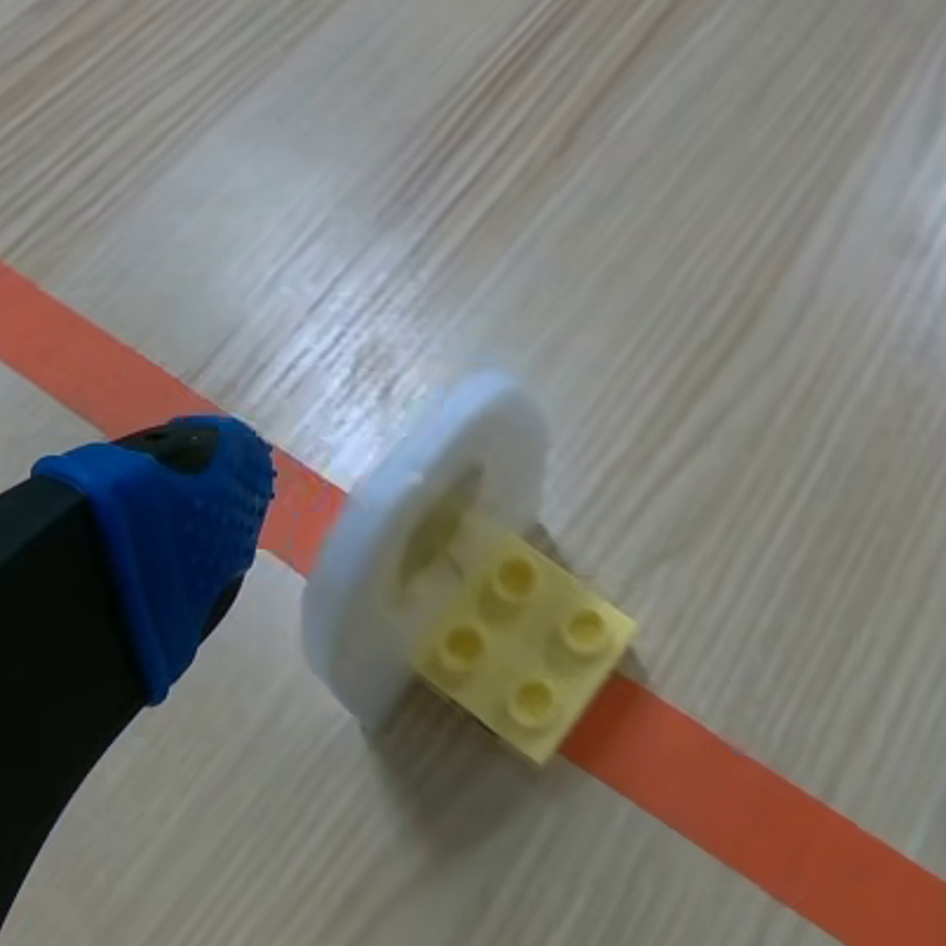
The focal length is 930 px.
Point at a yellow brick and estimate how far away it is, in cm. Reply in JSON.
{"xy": [522, 646], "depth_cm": 17.7}
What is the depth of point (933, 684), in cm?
19.4
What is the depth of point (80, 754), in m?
0.085
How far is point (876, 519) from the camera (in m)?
0.210
